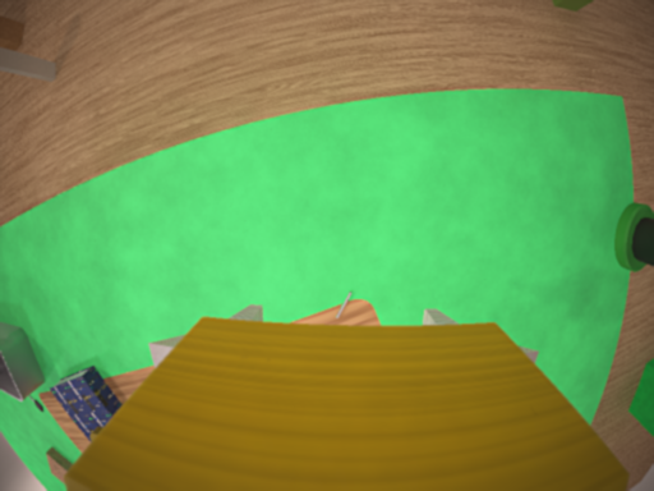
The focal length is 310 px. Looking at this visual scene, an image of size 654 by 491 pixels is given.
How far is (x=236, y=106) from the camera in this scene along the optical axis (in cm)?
110.5

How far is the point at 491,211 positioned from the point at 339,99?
983 millimetres

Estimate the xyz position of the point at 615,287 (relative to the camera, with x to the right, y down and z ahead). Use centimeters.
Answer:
(38.6, 5.6, 27.8)

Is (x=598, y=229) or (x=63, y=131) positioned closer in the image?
(x=598, y=229)

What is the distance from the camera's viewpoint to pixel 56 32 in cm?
99.3

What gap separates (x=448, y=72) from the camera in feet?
3.41

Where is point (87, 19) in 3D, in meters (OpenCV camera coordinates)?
(-1.330, -1.252, 0.988)

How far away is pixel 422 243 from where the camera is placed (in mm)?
277

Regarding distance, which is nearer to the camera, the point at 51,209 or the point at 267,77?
the point at 51,209

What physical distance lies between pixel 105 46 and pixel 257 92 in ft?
3.11

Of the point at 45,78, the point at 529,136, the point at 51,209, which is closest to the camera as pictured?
the point at 529,136

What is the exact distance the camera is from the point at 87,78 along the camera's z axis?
3.514 feet

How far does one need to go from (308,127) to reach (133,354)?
0.34m

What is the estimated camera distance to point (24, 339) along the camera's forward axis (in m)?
0.33

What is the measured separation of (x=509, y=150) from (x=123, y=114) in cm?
151.2

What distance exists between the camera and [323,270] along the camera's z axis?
286 millimetres

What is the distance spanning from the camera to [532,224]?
268 mm
